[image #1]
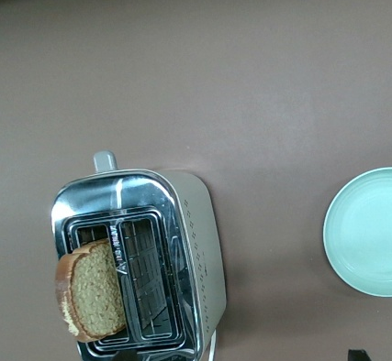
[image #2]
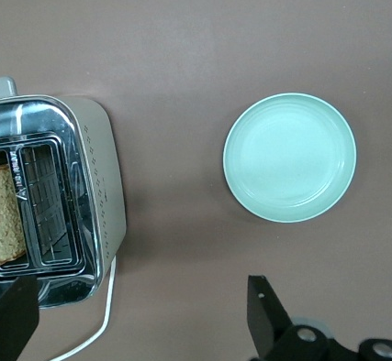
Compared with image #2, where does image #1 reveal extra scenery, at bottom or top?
top
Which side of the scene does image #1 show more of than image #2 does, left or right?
left
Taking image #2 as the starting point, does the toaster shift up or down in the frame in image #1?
down
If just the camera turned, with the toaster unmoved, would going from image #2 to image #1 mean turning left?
yes
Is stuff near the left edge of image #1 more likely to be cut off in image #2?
yes
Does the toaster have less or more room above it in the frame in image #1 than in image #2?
more
